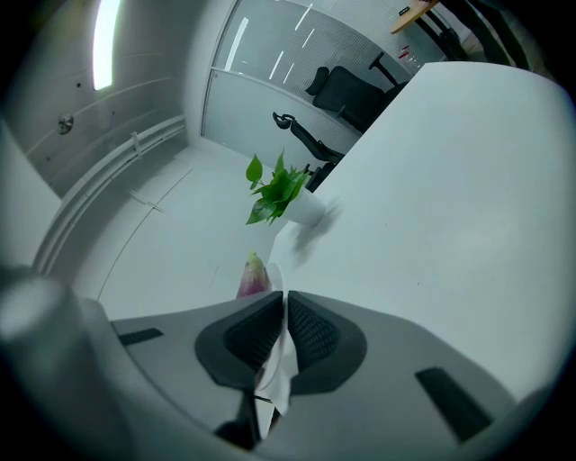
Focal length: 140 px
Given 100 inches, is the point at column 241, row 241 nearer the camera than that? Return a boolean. True
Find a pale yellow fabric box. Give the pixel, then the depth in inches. Can't see any pale yellow fabric box.
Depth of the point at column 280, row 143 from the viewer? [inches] 70.4 inches.
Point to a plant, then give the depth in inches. column 276, row 194, 12.4 inches
